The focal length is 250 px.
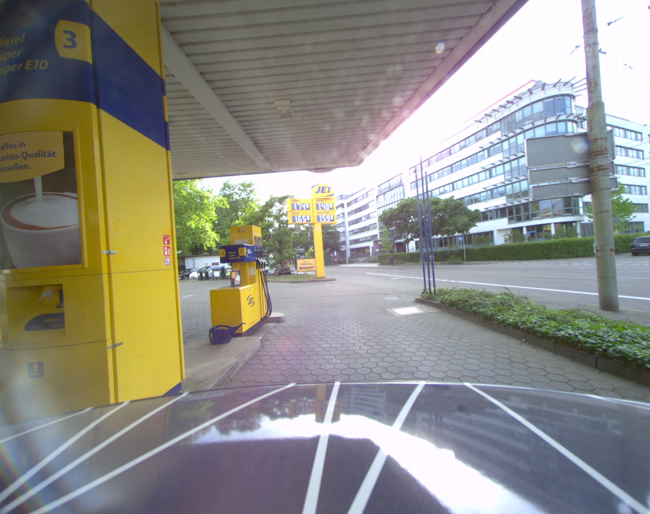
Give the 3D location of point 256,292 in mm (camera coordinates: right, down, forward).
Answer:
(-1499, 788, 5733)

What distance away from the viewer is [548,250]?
23350 millimetres

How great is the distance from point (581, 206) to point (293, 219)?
34.9m

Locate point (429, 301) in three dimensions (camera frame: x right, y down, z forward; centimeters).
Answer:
(334, 142, 785)

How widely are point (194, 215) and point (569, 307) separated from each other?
1544 inches

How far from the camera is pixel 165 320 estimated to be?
270 centimetres

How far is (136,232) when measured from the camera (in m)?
2.44

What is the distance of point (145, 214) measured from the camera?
2546 millimetres

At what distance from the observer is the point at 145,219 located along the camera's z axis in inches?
99.9

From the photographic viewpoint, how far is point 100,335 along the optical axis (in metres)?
2.03

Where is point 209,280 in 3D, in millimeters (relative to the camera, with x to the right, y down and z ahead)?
(-12426, 2523, 28300)

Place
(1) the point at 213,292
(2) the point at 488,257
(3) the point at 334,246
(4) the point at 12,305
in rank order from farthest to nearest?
(3) the point at 334,246, (2) the point at 488,257, (1) the point at 213,292, (4) the point at 12,305

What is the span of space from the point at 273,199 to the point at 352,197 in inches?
2197

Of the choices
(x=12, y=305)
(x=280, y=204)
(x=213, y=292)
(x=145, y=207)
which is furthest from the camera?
(x=280, y=204)

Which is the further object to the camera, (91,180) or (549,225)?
(549,225)

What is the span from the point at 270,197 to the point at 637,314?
2652 cm

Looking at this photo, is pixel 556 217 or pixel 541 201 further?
pixel 556 217

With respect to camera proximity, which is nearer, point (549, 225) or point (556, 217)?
point (556, 217)

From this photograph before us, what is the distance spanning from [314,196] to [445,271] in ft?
42.6

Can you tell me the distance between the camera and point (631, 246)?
20260 mm

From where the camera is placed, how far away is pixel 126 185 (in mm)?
2359

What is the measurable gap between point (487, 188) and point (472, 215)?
10.9 m

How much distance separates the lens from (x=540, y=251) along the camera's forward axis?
78.0 feet
